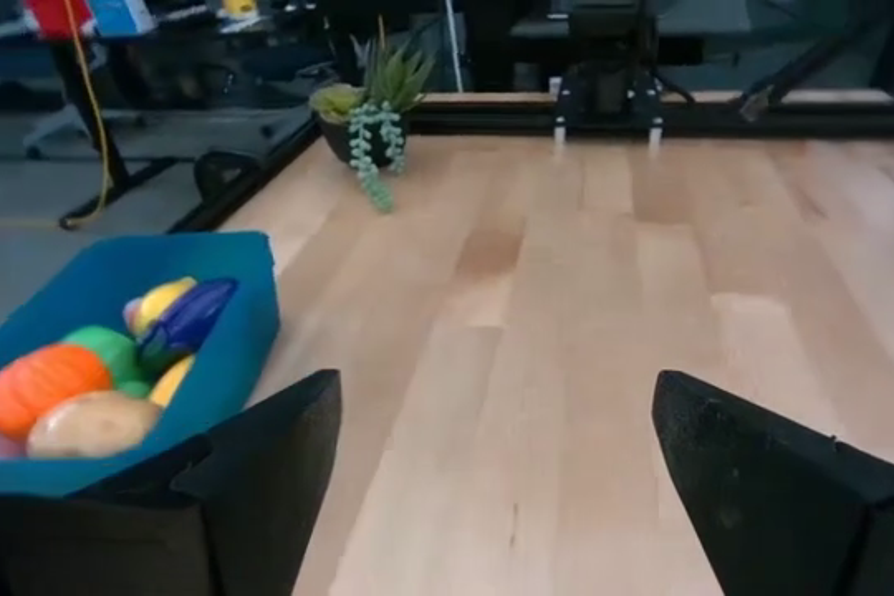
Say whether I should move up or down, in my camera's view, to point at the potato near column 88, row 424. Down
how much left or right till im lined up with the potato near column 88, row 424
[cm] Left: 16.9 centimeters
How far does the eggplant near column 189, row 318 sit to either side of the jaws? [cm] Left: 16.5 centimeters
Forward gap along the gripper's pointing direction between gripper tips and the potato near column 88, row 424? [cm] 10.3 centimeters
